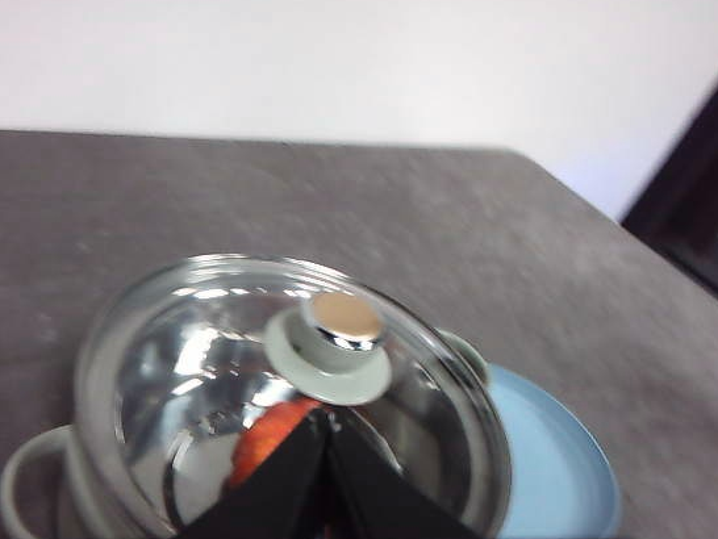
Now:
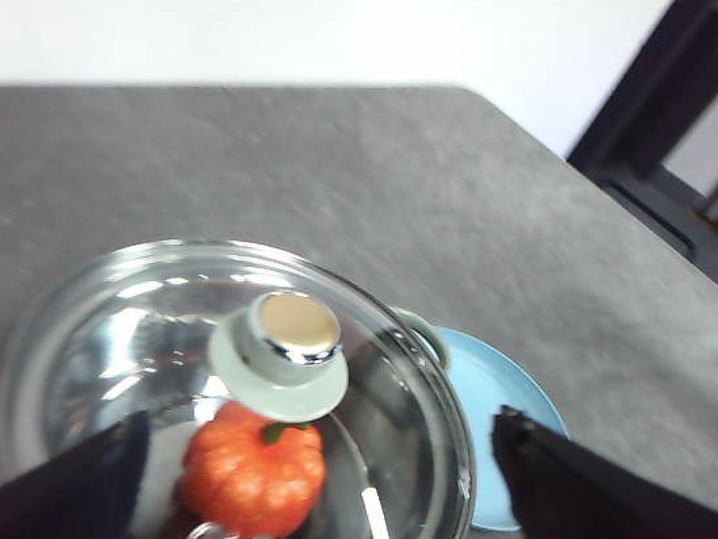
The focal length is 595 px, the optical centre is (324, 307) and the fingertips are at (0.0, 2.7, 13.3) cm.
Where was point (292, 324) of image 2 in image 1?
[341, 317]
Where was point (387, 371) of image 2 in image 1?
[425, 381]
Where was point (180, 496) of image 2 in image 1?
[228, 486]
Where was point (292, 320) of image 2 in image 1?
[340, 313]
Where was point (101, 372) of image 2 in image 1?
[167, 370]
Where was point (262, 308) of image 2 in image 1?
[314, 302]
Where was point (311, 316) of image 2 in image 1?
[357, 312]
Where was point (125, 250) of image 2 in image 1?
[194, 258]
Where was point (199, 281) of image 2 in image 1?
[257, 294]
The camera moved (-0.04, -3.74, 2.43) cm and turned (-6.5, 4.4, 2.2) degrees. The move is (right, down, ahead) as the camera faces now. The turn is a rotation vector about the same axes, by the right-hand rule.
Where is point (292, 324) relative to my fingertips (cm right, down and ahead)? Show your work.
Match in image 1: (341, 317)
Lens distortion: small
With the camera's turn undone = (341, 317) rotated by (6.5, -4.4, -2.2) degrees = (294, 250)
Shift in y = 250 - 324 = -74 px
Pixels from centre = 250 - 307 = -57 px
Depth = (focal length * move down - pixels from centre * move ahead) / shift = (595 * (-3.74) - (-57) * 2.43) / (-74) = (-2225.3 - (-138.51)) / (-74) = -2086.79 / (-74) = 28.2 cm
Right of the camera = (x - centre x) * depth / focal length = (292 - 324) * 28.2 / 595 = -1.5 cm
Down from the camera = (y - centre y) * depth / focal length = (324 - 307) * 28.2 / 595 = 0.8 cm
Offset = (right, down, depth) - fingertips = (-1.5, 0.8, 28.2) - (0.0, 2.7, 13.3) = (-1.5, -1.9, 14.9) cm
Would closing now pinch that exact spot? no
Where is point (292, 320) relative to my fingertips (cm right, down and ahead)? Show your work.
Match in image 1: (340, 313)
Lens distortion: small
With the camera's turn undone = (340, 313) rotated by (6.5, -4.4, -2.2) degrees = (293, 245)
Shift in y = 245 - 320 = -75 px
Pixels from centre = 245 - 307 = -62 px
Depth = (focal length * move down - pixels from centre * move ahead) / shift = (595 * (-3.74) - (-62) * 2.43) / (-75) = (-2225.3 - (-150.66)) / (-75) = -2074.64 / (-75) = 27.7 cm
Right of the camera = (x - centre x) * depth / focal length = (292 - 324) * 27.7 / 595 = -1.5 cm
Down from the camera = (y - centre y) * depth / focal length = (320 - 307) * 27.7 / 595 = 0.6 cm
Offset = (right, down, depth) - fingertips = (-1.5, 0.6, 27.7) - (0.0, 2.7, 13.3) = (-1.5, -2.1, 14.4) cm
Would closing now pinch that exact spot? no
